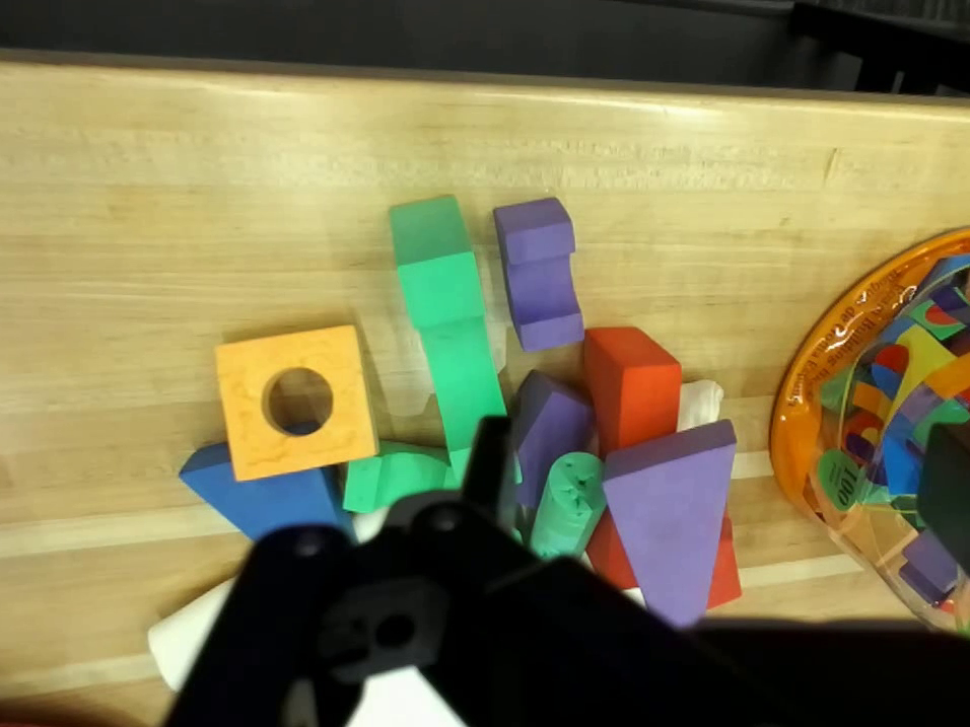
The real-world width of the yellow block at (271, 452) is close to 7.5cm.
